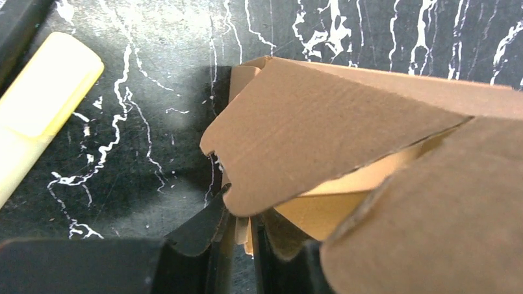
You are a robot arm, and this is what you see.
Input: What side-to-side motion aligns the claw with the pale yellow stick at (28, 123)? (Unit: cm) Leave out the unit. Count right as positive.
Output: -9.0
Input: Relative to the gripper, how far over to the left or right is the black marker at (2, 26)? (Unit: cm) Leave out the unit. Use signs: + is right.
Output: -9.1
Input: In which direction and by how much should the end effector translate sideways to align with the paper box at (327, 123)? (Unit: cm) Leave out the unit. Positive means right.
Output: 2.9
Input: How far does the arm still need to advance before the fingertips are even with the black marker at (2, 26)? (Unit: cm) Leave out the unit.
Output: 2.5
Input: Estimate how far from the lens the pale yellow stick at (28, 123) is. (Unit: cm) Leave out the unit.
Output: 11.8
